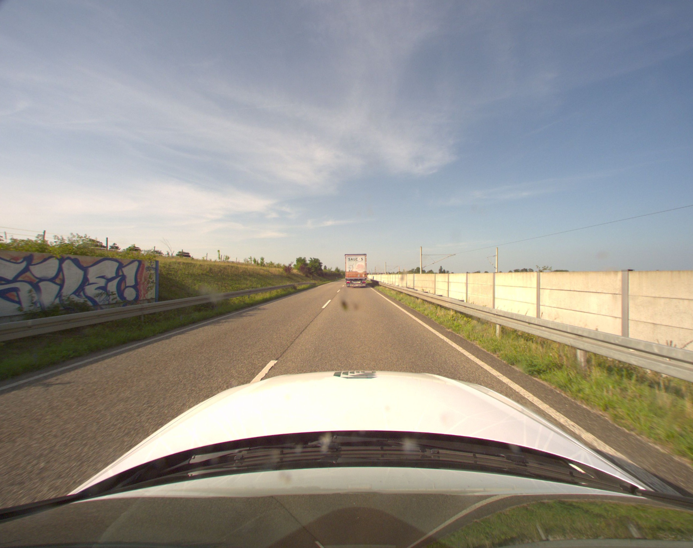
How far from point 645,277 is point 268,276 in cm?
3470

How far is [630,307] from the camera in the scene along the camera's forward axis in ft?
35.2

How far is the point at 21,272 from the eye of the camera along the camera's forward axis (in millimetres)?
6685

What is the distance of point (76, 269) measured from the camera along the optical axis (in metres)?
7.98

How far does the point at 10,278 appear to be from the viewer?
21.2 ft

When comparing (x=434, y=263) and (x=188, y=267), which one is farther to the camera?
(x=434, y=263)

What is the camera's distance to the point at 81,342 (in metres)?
6.07

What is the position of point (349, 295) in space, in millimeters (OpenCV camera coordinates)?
(-137, 1789, 20062)

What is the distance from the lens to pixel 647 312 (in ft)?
33.3

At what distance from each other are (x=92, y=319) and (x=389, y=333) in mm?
7171

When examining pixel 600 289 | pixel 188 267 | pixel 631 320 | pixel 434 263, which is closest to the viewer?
pixel 631 320

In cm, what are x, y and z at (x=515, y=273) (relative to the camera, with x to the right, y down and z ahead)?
(1162, 5, 1837)

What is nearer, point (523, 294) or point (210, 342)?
point (210, 342)

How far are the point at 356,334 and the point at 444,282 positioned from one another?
28.2 metres

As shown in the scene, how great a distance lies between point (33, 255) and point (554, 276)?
21580 millimetres

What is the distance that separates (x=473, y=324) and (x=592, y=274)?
9.73 metres

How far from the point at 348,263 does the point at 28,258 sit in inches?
983

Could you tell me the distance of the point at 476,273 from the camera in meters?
24.0

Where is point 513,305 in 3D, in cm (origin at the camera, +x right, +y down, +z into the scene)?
(1159, 231, 1850)

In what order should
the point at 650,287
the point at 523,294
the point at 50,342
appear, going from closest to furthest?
1. the point at 50,342
2. the point at 650,287
3. the point at 523,294

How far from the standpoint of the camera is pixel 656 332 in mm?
9835

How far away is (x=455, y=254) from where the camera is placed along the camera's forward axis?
1662 inches

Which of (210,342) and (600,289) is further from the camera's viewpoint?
(600,289)
